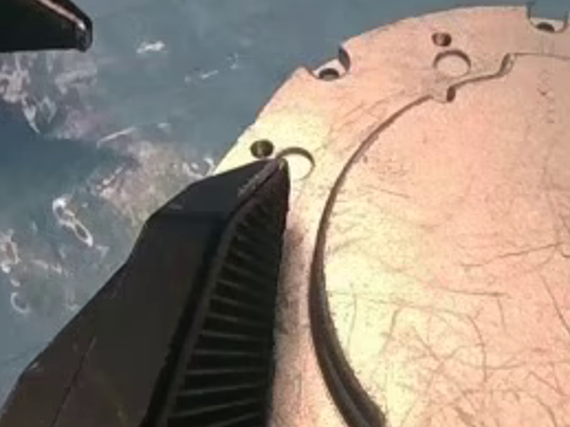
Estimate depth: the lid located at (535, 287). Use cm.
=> Roughly 9.7 centimeters.
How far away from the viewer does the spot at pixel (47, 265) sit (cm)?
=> Roughly 15.5 centimeters.
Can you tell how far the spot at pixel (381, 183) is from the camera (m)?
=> Roughly 0.108 meters.
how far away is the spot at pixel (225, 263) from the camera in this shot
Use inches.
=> Roughly 3.3 inches.
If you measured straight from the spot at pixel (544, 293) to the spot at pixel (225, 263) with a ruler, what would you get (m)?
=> Roughly 0.037 meters.
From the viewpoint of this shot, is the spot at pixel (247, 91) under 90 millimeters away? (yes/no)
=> No.
